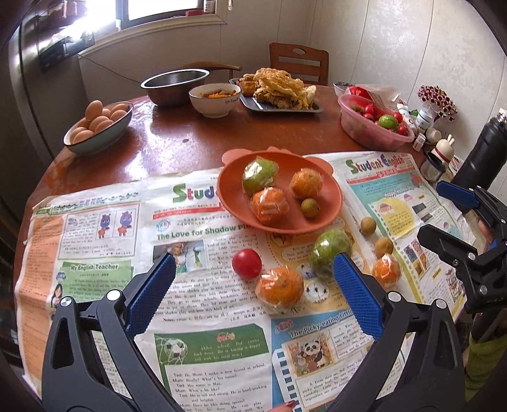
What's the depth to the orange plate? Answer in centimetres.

23.4 centimeters

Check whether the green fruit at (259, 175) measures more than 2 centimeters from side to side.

yes

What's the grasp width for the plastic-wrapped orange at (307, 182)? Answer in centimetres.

3.8 centimeters

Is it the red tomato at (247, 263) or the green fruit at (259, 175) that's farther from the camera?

the green fruit

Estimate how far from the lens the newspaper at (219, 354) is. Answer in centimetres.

13.3 centimeters

